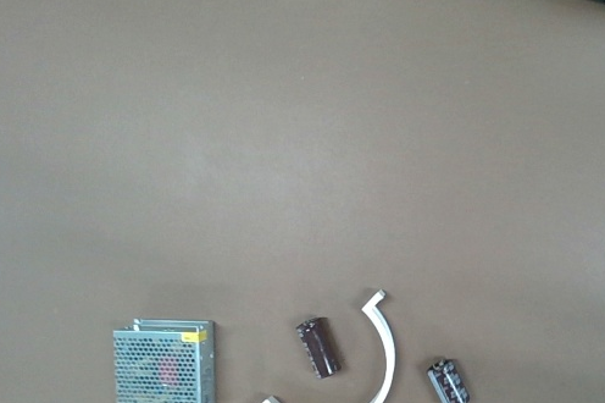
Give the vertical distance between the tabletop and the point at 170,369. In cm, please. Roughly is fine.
4

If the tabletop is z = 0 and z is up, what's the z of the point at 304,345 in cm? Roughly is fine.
3

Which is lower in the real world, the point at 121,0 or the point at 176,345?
point at 121,0

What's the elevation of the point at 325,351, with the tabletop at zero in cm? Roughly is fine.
2

